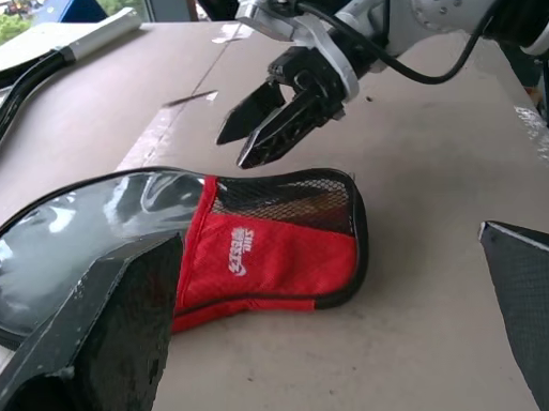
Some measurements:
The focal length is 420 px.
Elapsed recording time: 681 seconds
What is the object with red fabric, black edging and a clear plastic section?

A paddle-shaped pouch or cover

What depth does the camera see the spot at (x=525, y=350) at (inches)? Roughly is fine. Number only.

3

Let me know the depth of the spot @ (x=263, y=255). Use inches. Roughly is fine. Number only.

10

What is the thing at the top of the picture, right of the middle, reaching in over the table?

A robot arm with a gripper

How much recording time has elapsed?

681 seconds

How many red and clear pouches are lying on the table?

One

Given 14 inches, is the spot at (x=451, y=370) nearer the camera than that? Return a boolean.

True

